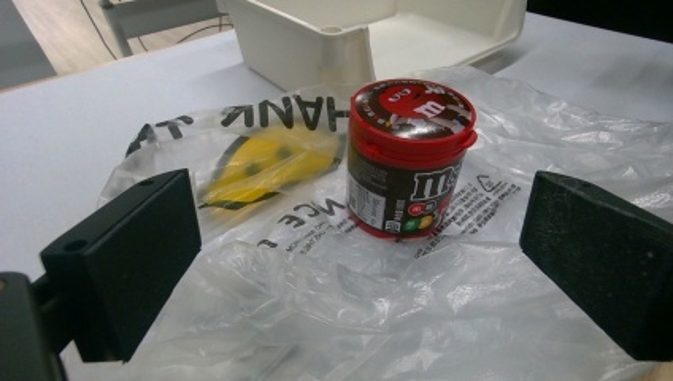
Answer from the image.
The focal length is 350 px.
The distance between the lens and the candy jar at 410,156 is 16.4 centimetres.
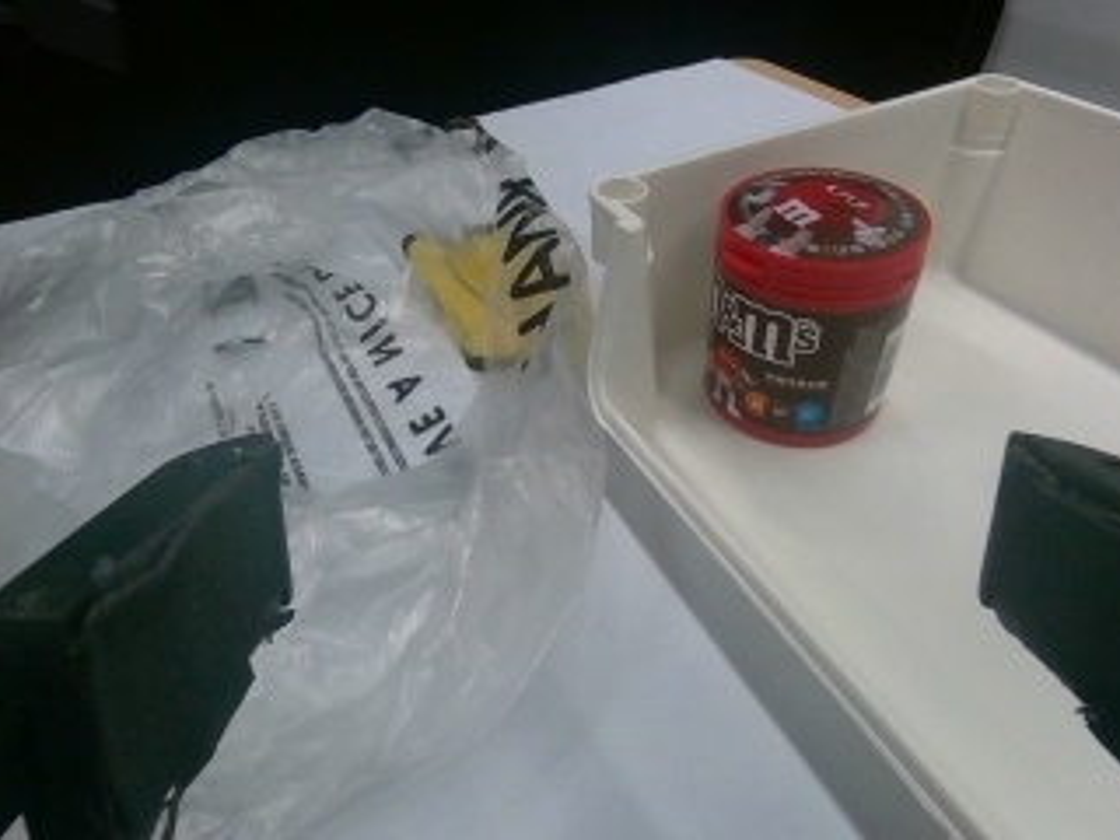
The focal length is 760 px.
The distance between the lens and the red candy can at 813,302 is 22.3 centimetres.
